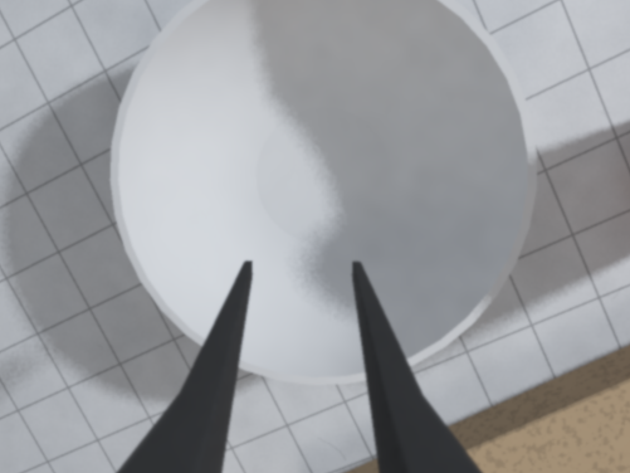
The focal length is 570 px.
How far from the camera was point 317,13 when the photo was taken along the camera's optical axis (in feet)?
0.697

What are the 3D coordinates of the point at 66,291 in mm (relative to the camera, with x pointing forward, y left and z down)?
(263, 117, 26)

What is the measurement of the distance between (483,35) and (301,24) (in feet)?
0.226

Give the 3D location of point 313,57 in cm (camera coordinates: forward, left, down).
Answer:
(22.9, 0.1, -7.1)

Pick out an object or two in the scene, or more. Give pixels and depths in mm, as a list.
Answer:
- bowl [323, 162]: 242 mm

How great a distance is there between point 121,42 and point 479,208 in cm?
16.4

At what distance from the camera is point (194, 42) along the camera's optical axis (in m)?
0.205

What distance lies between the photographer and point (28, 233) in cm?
26.0

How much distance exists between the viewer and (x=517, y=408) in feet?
0.806

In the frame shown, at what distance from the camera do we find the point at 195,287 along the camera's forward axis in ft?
0.739

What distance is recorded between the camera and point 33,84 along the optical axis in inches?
9.81

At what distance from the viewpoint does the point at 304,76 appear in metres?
0.234

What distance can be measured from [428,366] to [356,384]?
1.32 inches

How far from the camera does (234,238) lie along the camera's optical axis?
0.244m
